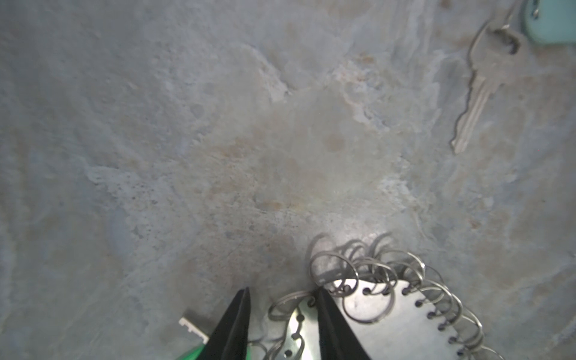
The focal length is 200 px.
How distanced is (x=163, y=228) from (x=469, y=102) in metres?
0.15

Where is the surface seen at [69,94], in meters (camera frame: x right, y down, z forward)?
(-0.082, -0.032, 0.077)

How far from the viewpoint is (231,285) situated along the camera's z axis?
0.10 metres

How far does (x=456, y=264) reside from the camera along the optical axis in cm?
10.3

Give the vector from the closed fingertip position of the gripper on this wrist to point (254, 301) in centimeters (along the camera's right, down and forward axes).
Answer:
(-1.4, 0.3, 0.2)

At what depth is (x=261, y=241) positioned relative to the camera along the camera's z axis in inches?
3.65

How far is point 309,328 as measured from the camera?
0.10 m

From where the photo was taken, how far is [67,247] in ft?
0.28

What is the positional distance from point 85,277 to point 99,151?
2.08 inches

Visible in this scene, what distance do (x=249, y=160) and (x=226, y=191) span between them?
16 millimetres

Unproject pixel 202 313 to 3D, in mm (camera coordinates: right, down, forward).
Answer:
(-39, 58, 95)

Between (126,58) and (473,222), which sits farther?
(473,222)

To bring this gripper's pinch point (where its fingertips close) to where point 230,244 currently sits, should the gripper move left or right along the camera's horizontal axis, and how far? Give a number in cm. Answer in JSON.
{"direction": "left", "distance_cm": 2.5}

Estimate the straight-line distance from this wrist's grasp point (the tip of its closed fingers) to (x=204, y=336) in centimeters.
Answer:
4.2

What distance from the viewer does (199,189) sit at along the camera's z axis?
8.7 cm

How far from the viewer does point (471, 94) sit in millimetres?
90

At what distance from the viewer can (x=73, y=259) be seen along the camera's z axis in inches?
3.40

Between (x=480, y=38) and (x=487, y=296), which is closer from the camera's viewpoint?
(x=480, y=38)

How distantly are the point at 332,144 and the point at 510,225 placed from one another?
102 mm

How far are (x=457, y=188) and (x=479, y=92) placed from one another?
0.04 m

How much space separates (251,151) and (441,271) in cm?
11.1

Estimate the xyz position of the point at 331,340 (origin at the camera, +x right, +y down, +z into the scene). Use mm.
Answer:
(16, 51, 69)

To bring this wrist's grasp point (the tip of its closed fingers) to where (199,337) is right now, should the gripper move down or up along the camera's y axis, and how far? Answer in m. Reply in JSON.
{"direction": "down", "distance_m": 0.020}

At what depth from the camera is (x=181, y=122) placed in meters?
0.08
